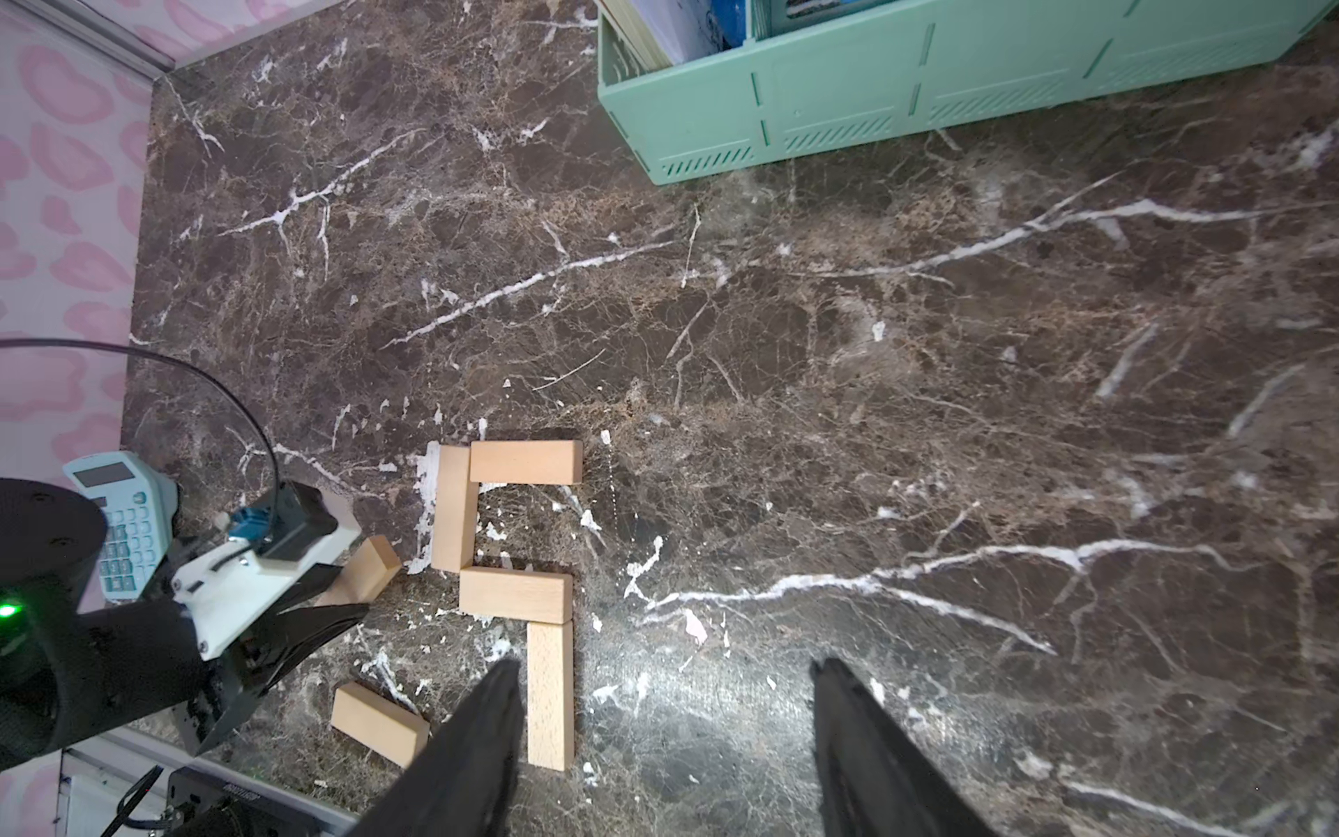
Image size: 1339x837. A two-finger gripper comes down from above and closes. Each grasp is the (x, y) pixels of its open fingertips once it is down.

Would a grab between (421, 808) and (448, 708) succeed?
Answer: No

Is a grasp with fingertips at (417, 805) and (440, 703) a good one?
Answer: No

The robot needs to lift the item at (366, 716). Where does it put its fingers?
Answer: [[381, 769], [386, 669]]

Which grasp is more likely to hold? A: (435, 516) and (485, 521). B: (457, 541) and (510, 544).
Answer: A

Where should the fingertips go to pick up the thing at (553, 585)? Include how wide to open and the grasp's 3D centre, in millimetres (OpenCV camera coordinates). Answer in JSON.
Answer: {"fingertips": [[501, 622], [508, 555]], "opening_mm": 48, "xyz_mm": [-121, 119, 355]}

